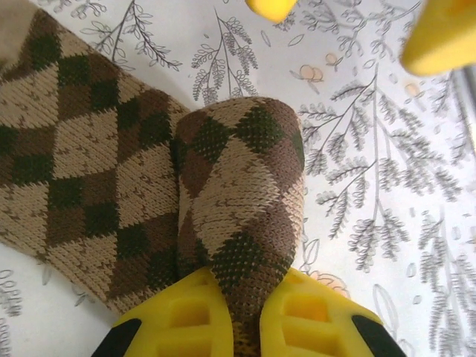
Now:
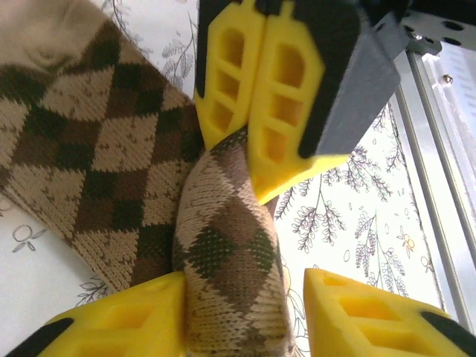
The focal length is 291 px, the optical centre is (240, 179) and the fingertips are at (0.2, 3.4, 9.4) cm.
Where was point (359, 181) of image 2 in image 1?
[421, 181]
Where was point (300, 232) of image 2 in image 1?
[357, 250]
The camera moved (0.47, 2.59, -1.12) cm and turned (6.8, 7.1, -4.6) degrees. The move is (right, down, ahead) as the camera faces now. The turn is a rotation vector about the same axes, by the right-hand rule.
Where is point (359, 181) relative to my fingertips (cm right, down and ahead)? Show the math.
In image 1: (421, 181)
Lens distortion: small
Without the rotation = (421, 181) rotated by (-6.8, -7.1, 4.6) degrees = (374, 227)
Shift in y = 227 − 181 = 46 px
Pixels from centre = 227 − 179 = 48 px
Depth = (focal length × move down − pixels from centre × move ahead) / shift = (291 × 2.59 − 48 × (-1.12)) / 46 = (753.69 − (-53.76)) / 46 = 807.45 / 46 = 17.6 cm
Right of the camera = (x − centre x) × depth / focal length = (359 − 240) × 17.6 / 291 = 7.2 cm
Down from the camera = (y − centre y) × depth / focal length = (181 − 179) × 17.6 / 291 = 0.1 cm
From the fingertips = (right, down, depth) − fingertips = (7.2, 0.1, 17.6) − (0.2, 3.4, 9.4) = (7.0, -3.3, 8.2) cm
Between the fingers? no
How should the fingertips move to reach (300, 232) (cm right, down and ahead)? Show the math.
In image 1: (357, 250)
Lens distortion: small
Without the rotation = (357, 250) rotated by (-6.8, -7.1, 4.6) degrees = (313, 292)
Shift in y = 292 − 232 = 60 px
Pixels from centre = 292 − 179 = 113 px
Depth = (focal length × move down − pixels from centre × move ahead) / shift = (291 × 2.59 − 113 × (-1.12)) / 60 = (753.69 − (-126.56)) / 60 = 880.25 / 60 = 14.7 cm
Right of the camera = (x − centre x) × depth / focal length = (300 − 240) × 14.7 / 291 = 3.0 cm
Down from the camera = (y − centre y) × depth / focal length = (232 − 179) × 14.7 / 291 = 2.7 cm
From the fingertips = (right, down, depth) − fingertips = (3.0, 2.7, 14.7) − (0.2, 3.4, 9.4) = (2.8, -0.7, 5.3) cm
Between the fingers? no
